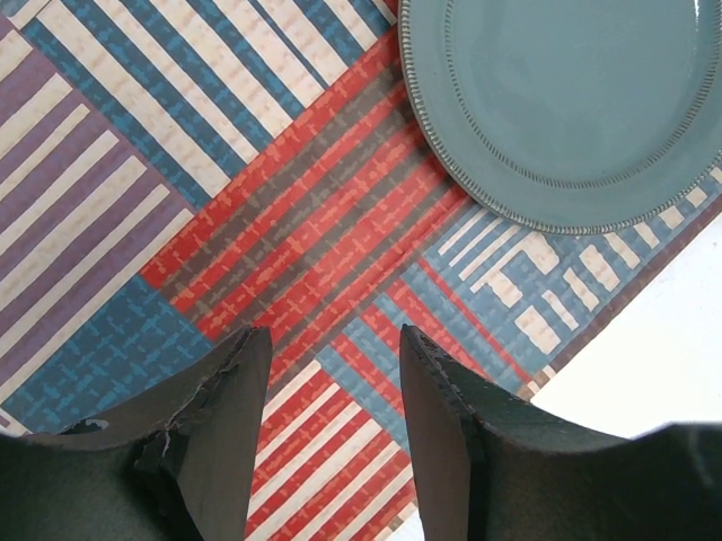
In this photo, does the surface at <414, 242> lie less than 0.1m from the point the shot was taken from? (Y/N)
N
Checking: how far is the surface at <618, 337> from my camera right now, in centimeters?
It's roughly 32.8cm from the lens.
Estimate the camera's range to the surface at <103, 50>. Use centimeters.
The camera is 24.1cm from the surface at <103, 50>.
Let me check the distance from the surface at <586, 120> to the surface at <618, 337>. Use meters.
approx 0.143m
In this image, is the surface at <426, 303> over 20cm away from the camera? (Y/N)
Y
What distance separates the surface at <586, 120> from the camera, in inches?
It's about 11.5in away.
